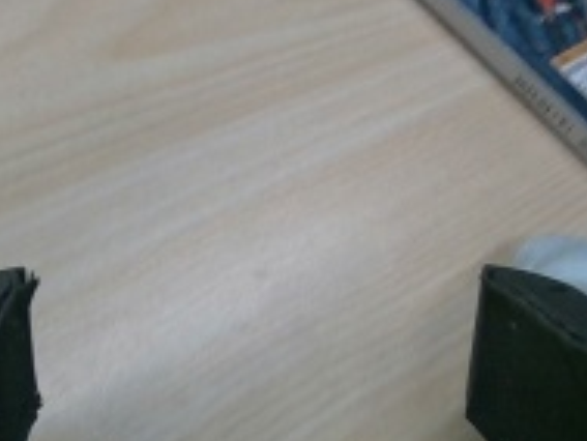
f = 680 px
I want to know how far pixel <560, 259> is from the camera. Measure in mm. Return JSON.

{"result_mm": 156}

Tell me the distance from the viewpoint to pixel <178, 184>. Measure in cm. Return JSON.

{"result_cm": 15.7}

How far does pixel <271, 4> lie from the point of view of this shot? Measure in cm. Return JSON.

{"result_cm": 19.9}

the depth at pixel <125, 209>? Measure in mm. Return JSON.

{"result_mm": 149}

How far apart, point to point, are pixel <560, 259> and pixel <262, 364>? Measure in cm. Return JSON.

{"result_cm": 7.0}

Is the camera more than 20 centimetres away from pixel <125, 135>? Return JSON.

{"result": false}

